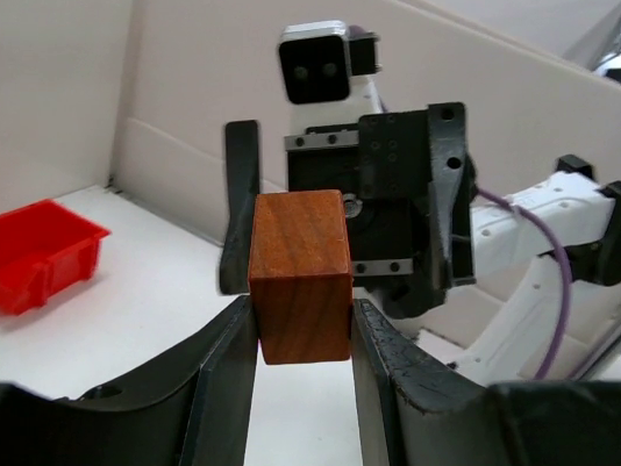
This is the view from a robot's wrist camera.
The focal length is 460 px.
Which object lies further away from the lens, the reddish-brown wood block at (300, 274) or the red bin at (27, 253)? The red bin is the more distant one.
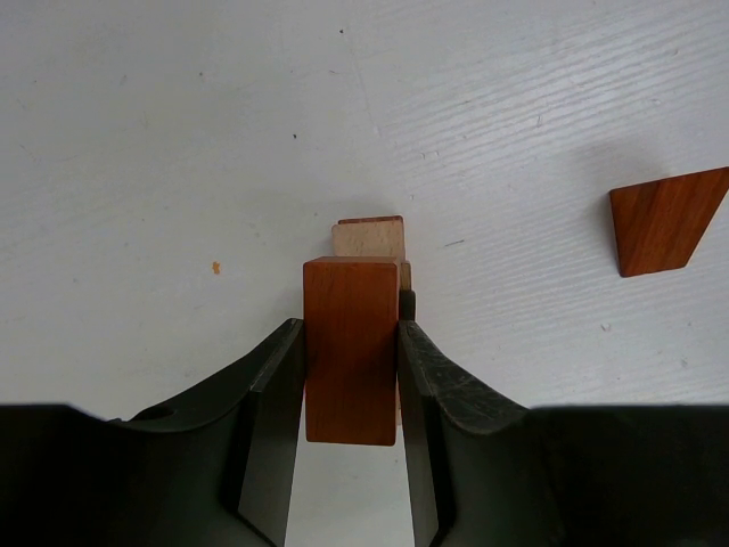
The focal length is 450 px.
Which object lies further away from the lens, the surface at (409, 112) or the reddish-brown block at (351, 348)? The surface at (409, 112) is the more distant one.
